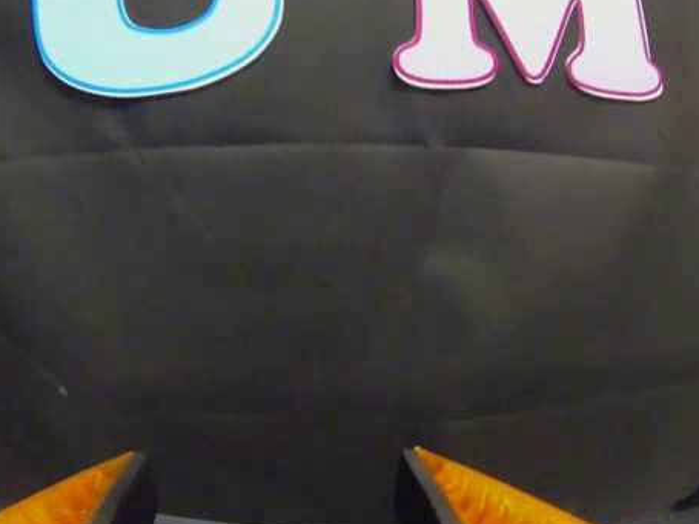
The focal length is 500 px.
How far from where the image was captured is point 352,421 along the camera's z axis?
25.13 inches

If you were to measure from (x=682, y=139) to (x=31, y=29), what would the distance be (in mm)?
811

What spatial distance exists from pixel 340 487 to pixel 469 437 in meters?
0.208

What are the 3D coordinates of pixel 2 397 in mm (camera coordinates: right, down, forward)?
(-496, 227, 579)

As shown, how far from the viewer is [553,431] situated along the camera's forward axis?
2.250ft

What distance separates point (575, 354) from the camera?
0.639m

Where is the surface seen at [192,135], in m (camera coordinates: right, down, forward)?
(-0.160, -0.153, 0.493)

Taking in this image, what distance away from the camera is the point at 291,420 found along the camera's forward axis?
0.627 m

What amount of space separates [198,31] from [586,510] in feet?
3.543

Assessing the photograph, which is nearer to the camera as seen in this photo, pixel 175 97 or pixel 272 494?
pixel 175 97

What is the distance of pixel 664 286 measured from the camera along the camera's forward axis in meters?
0.619

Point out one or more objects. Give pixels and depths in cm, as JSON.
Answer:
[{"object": "black cloth wall", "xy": [295, 297], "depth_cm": 56.8}]

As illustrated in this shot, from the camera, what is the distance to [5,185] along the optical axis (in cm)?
47.5

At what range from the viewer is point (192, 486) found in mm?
656

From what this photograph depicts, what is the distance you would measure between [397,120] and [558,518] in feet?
1.571

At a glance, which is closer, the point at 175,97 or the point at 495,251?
the point at 175,97

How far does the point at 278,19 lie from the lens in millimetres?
461

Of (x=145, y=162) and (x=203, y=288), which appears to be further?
(x=203, y=288)
